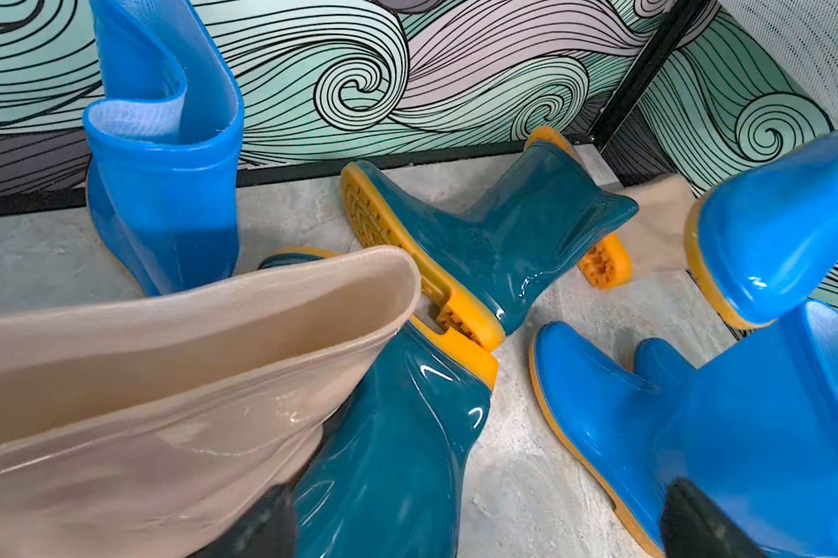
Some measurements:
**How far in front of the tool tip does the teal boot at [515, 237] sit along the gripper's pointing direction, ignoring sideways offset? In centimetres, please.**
39.6 centimetres

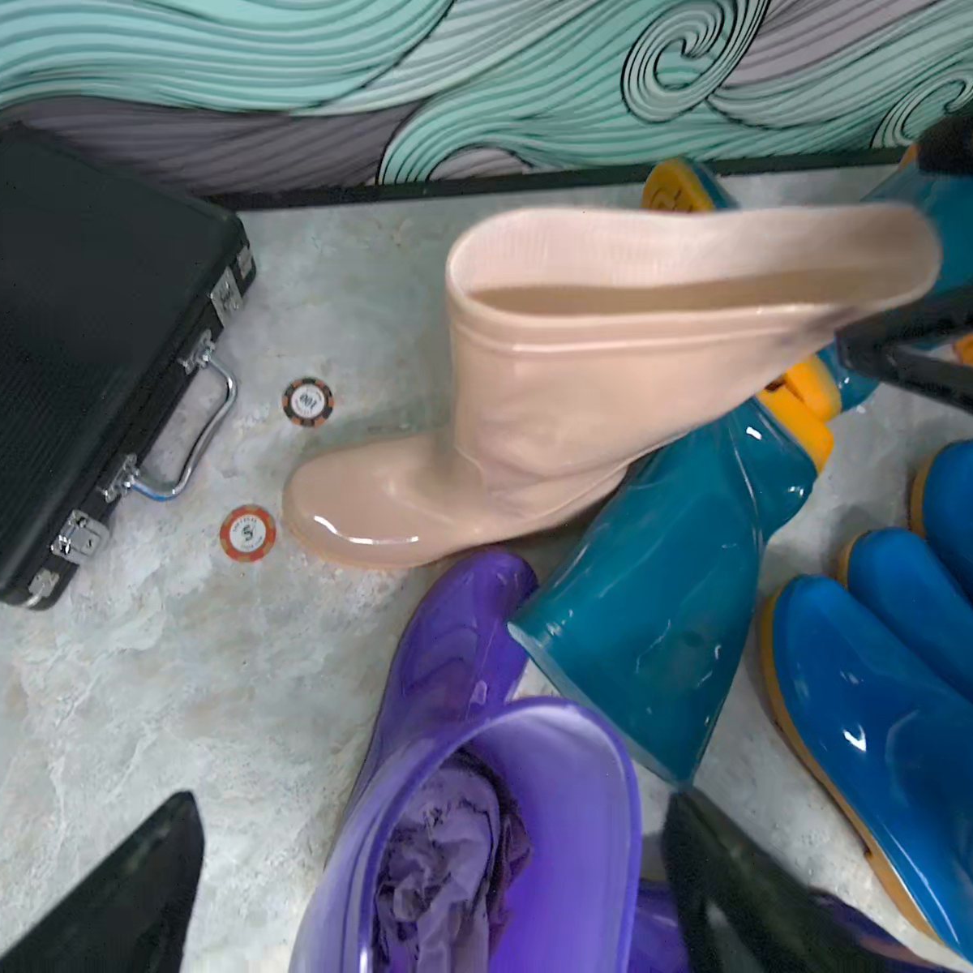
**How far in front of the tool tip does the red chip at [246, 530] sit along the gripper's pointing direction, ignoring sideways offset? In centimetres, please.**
29.2 centimetres

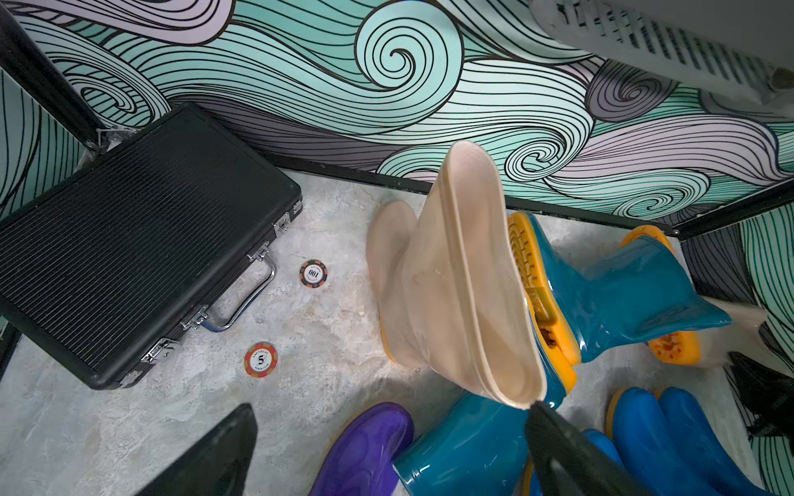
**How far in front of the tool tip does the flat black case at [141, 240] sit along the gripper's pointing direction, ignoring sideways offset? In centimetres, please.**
23.6 centimetres

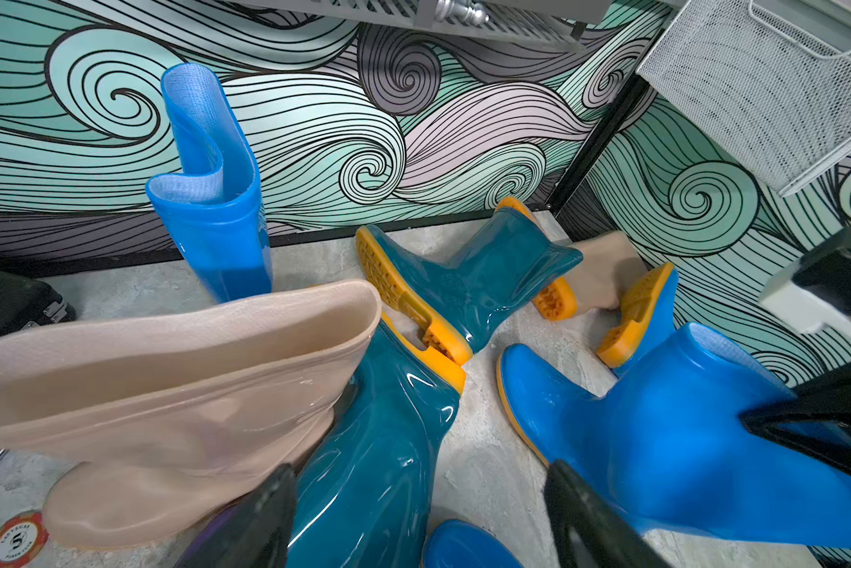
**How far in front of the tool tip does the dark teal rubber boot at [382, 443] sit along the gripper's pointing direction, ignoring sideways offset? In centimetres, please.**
16.3 centimetres

